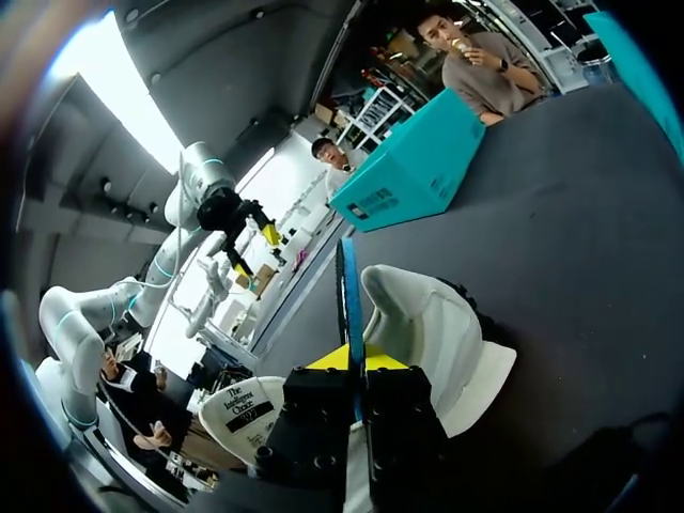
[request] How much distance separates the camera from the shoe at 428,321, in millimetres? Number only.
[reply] 114
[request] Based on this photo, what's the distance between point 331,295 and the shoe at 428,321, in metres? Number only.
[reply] 0.458
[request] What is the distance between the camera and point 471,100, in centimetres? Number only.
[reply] 78.6
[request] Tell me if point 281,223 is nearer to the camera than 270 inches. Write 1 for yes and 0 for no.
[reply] 1
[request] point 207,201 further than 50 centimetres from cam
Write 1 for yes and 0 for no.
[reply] 0
